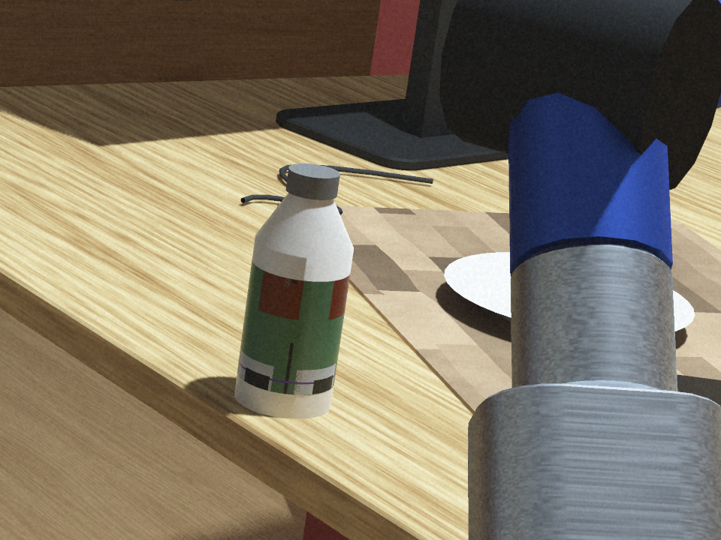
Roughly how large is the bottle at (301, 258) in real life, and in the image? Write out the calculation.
True size ≈ 14.8 cm
Endpoints: (280, 417), (315, 164)
Size in pixels = √((315 - 280)² + (417 - 164)²) = 255 px
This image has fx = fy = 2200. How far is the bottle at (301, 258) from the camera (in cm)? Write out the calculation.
Distance from the camera = focal length · true size / size in pixels = 2200 · 14.8 / 255 = 127.7 cm
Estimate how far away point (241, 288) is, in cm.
150.4
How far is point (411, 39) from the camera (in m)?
3.061
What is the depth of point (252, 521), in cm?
339.9
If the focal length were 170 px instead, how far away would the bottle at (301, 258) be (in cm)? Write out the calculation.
Distance from the camera = focal length · true size / size in pixels = 170 · 14.8 / 255 = 9.9 cm
